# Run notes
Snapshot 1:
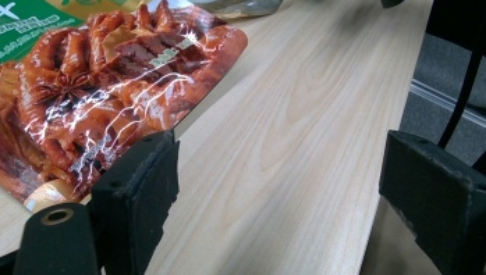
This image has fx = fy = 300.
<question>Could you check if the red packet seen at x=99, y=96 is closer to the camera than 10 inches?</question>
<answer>yes</answer>
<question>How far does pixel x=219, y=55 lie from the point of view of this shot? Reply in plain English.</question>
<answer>Looking through the camera, pixel x=219, y=55 is about 8.0 inches away.</answer>
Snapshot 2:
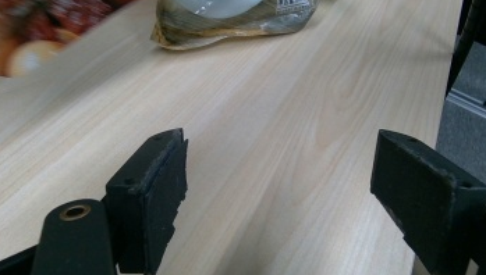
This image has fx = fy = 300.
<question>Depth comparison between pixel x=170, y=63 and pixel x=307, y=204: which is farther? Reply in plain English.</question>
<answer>Out of pixel x=170, y=63 and pixel x=307, y=204, the one further from the camera is pixel x=170, y=63.</answer>
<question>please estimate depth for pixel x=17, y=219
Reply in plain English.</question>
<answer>Pixel x=17, y=219 is at a depth of 5.7 inches.</answer>
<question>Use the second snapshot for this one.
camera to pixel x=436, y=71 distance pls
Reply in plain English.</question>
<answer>Pixel x=436, y=71 is at a depth of 9.7 inches.</answer>
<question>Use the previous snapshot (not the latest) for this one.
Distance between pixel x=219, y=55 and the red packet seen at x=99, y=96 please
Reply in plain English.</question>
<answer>The estimated distance from the red packet seen at x=99, y=96 to pixel x=219, y=55 is 3.1 inches.</answer>
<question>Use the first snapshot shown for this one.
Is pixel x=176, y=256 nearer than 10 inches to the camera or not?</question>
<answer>yes</answer>
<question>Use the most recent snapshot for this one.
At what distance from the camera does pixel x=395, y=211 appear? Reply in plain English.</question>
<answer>The z-distance from the camera to pixel x=395, y=211 is 3.5 inches.</answer>
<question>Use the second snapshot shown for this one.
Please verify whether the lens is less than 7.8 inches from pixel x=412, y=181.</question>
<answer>yes</answer>
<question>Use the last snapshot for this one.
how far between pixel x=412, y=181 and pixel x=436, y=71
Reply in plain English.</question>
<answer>Pixel x=436, y=71 lies at a distance from pixel x=412, y=181 of about 8.4 inches.</answer>
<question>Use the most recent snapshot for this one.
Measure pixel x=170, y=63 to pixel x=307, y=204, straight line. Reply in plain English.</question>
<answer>Measured in 3D, the distance from pixel x=170, y=63 to pixel x=307, y=204 is 5.3 inches.</answer>
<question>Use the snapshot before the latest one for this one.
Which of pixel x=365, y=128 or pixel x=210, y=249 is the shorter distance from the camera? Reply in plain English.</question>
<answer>Out of pixel x=365, y=128 and pixel x=210, y=249, closest to the camera is pixel x=210, y=249.</answer>
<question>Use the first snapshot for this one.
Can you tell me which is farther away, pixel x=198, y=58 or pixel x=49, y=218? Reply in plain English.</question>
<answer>Between pixel x=49, y=218 and pixel x=198, y=58, the one that lies farther from the camera is pixel x=198, y=58.</answer>
